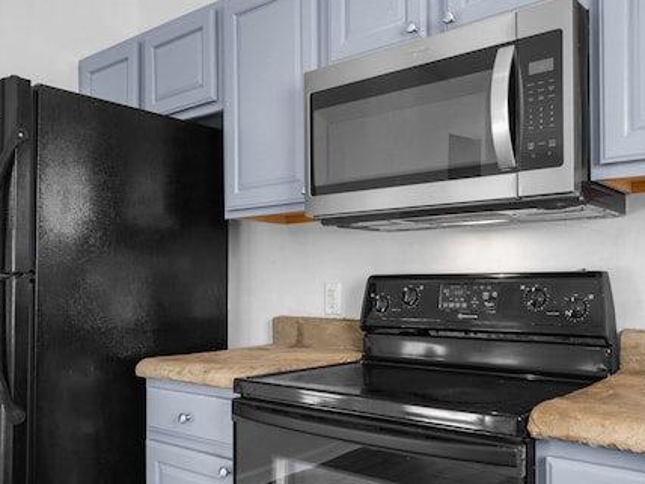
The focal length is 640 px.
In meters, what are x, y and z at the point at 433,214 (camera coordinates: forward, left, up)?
(1.67, -0.29, 0.07)

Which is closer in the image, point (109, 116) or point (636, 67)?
point (636, 67)

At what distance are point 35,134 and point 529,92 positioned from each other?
1328 millimetres

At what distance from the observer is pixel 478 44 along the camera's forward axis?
4.97 ft

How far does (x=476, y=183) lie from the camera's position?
1.50 m

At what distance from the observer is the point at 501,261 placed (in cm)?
187

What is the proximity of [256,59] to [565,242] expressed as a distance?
1099 millimetres

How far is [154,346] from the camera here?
2097mm

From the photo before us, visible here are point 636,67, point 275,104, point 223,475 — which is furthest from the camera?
point 275,104

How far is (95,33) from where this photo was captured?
2969 millimetres

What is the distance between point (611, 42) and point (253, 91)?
108 cm

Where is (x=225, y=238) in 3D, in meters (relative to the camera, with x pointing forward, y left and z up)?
(2.38, 0.36, 0.01)

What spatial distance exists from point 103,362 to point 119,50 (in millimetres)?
1319

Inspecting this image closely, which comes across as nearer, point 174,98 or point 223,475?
point 223,475

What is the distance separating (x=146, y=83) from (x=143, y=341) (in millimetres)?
1017

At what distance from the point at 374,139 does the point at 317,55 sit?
40 cm

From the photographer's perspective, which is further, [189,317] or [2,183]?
[189,317]

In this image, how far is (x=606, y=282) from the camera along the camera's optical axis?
158cm

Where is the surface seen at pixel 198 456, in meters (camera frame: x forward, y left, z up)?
(1.81, 0.36, -0.61)

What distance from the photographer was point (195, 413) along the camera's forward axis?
182 centimetres

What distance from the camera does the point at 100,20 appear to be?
300cm

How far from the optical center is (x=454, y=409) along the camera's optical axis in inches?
48.2

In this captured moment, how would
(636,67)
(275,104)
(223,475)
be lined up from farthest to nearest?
1. (275,104)
2. (223,475)
3. (636,67)
